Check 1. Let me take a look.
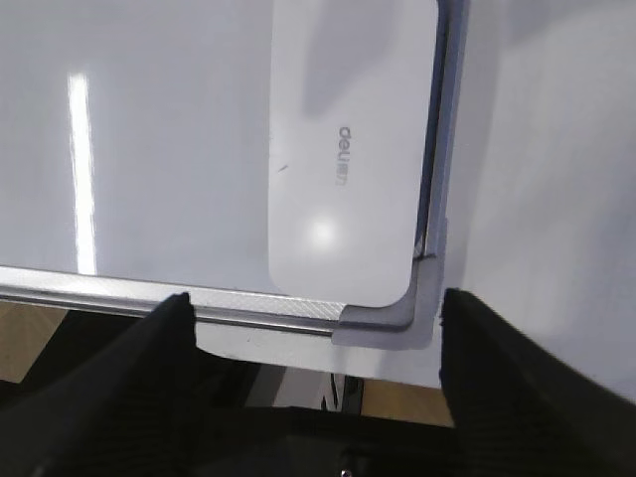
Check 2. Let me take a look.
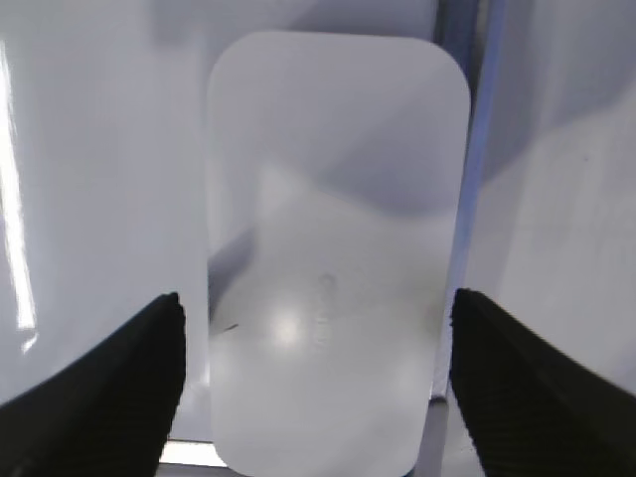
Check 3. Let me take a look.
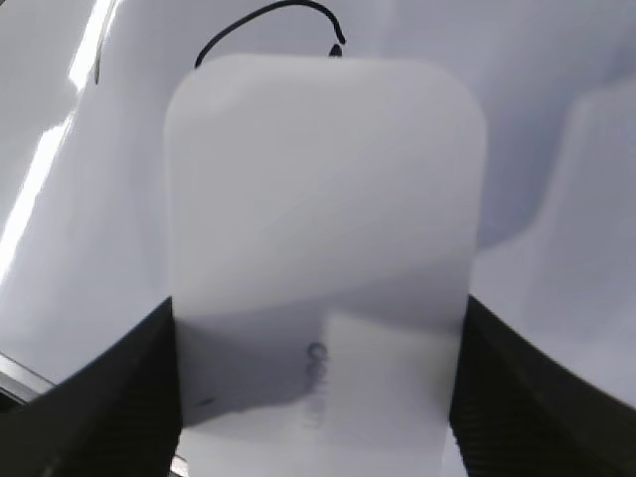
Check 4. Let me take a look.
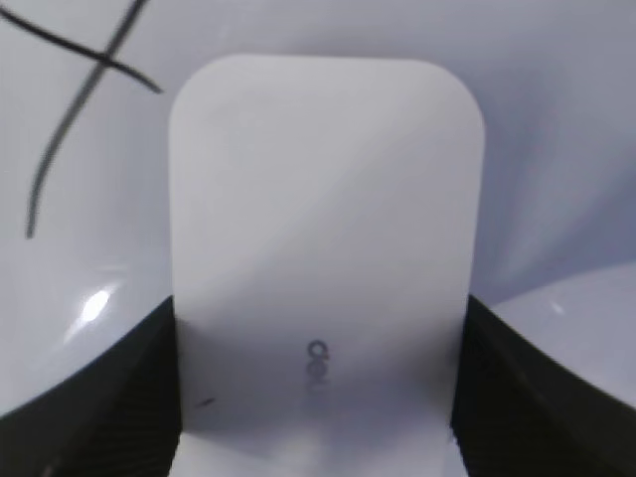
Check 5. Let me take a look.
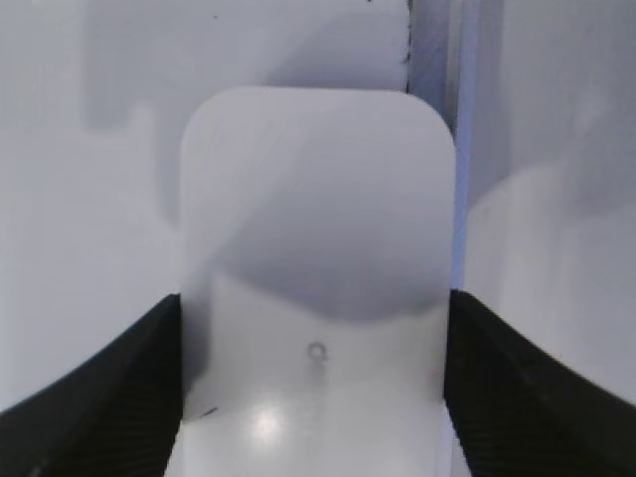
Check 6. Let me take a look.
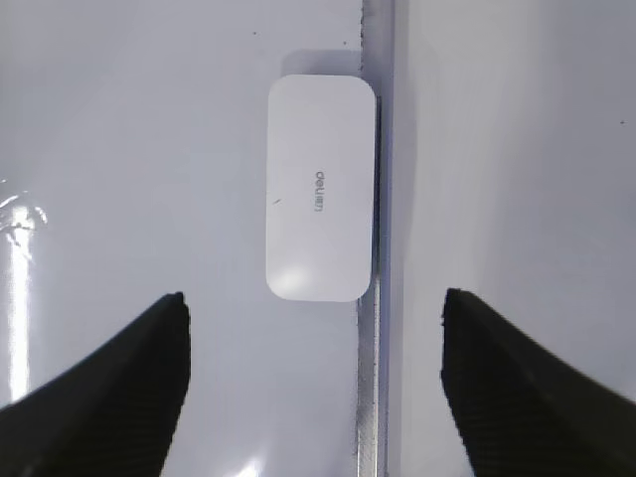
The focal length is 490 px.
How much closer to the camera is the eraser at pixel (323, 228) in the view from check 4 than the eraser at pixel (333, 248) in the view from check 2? 26mm
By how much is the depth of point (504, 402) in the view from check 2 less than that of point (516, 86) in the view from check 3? 114mm
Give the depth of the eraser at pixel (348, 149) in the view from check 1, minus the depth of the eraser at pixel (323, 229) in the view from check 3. 88mm
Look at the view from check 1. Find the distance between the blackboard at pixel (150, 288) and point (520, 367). 211mm
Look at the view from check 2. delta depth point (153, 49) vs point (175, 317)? 31mm
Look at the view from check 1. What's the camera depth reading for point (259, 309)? 246mm
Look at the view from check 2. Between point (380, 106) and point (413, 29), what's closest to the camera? point (380, 106)
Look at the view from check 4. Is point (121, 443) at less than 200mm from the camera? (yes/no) yes
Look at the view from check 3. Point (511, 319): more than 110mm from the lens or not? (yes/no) yes
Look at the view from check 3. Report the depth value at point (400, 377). 113mm
